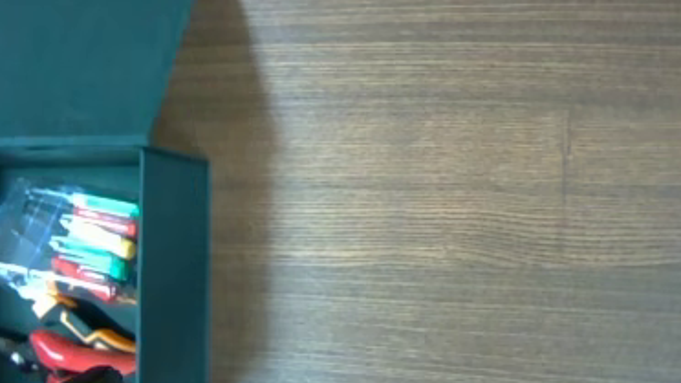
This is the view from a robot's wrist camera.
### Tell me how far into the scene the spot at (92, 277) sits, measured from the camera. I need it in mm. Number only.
402

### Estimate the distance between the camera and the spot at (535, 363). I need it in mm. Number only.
369

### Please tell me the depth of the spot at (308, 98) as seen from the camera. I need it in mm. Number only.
413

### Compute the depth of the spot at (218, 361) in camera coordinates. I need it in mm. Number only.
418

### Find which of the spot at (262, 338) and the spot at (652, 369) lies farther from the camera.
spot at (262, 338)

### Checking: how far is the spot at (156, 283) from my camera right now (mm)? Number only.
362

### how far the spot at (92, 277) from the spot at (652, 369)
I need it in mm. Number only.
360

